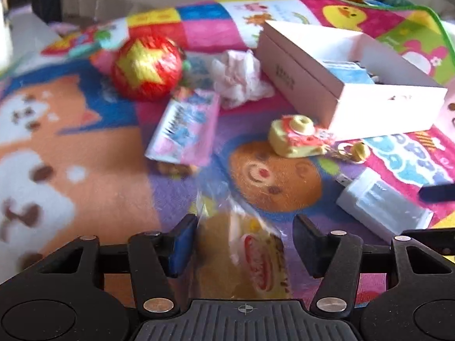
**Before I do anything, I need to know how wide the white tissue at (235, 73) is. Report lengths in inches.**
That'd be about 1.9 in.

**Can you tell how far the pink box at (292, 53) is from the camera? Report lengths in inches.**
12.7 in or so.

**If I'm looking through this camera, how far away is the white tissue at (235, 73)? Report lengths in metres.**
0.290 m.

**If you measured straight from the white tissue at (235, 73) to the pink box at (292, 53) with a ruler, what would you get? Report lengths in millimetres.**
The distance is about 79 mm.

